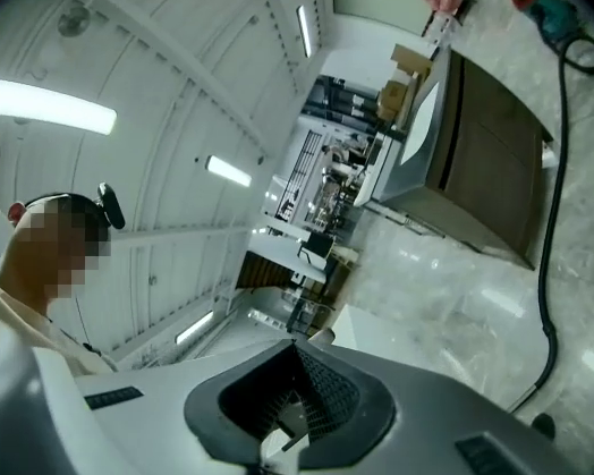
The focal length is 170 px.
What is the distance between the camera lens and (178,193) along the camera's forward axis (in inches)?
79.09

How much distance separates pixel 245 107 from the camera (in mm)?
2458

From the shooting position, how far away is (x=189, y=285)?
291.8cm

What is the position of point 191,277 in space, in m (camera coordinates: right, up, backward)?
(-2.007, -0.718, -2.879)

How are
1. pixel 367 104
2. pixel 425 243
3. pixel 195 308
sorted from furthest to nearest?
pixel 367 104
pixel 195 308
pixel 425 243

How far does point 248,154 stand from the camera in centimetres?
320.1

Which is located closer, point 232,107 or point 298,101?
point 232,107

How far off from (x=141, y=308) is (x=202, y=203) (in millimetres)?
1874

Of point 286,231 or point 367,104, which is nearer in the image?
point 286,231

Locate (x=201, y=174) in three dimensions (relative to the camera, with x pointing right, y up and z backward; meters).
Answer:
(-1.384, 0.955, -2.279)

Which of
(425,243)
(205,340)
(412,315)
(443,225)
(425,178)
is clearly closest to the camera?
(425,178)

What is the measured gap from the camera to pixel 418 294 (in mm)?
1258

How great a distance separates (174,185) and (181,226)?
658mm

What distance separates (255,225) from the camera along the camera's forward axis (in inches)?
165.58

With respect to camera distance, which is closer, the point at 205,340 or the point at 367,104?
the point at 205,340

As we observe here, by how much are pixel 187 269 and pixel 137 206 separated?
61.02 inches

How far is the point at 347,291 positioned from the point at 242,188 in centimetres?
309.2

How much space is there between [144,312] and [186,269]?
1007 mm

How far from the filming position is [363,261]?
3309 millimetres

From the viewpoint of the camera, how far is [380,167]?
50.78 inches

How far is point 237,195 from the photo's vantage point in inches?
135.53

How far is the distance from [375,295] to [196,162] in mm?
3003

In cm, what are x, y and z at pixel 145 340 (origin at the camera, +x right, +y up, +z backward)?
(-231.1, -150.9, -180.0)
